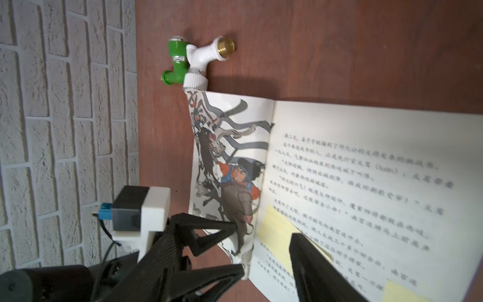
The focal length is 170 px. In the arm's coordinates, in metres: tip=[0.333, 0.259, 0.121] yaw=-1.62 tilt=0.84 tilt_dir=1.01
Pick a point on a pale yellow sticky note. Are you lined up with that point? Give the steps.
Pale yellow sticky note: at (275, 230)
Where the gripper would land if it went straight down: (311, 194)
Gap right in the picture: about -0.041 m
Gap up in the picture: about -0.051 m
Picture right, in the arm's axes = (cos(yaw), sin(yaw)) = (cos(-1.62), sin(-1.62)) = (-0.049, -0.999)
Picture up, in the arm's axes = (-sin(yaw), cos(yaw)) = (0.999, -0.049)
Move = gap right * picture right + gap up * picture up = -0.041 * (-0.049, -0.999) + (-0.051) * (0.999, -0.049) = (-0.049, 0.043) m
New position = tip + move = (0.333, 0.259) + (-0.049, 0.043) = (0.284, 0.302) m
Length of the move = sqrt((-0.049)^2 + 0.043^2) = 0.065 m
Lined up (within 0.02 m)? 0.065 >= 0.02, so no
